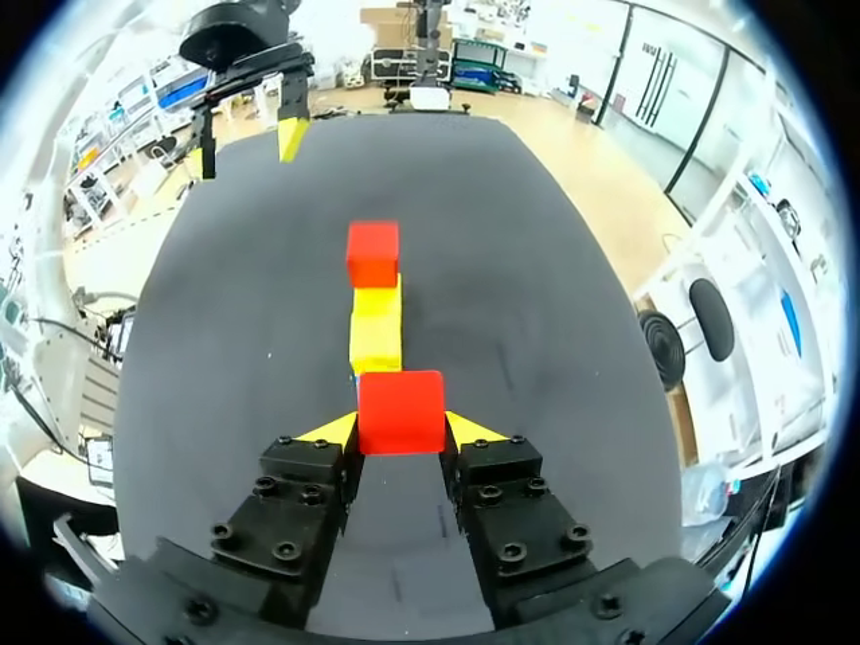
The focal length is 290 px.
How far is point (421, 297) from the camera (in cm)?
28.6
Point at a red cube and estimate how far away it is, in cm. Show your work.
Location: (401, 403)
Edges: (357, 414), (443, 411)
Size in the image = √((443 - 357)² + (414 - 411)²) = 86 px
True size ≈ 2.9 cm
Depth = focal length · true size / size in the image = 290 · 2.9 / 86 = 9.8 cm
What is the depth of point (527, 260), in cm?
31.7
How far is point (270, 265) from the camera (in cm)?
30.0
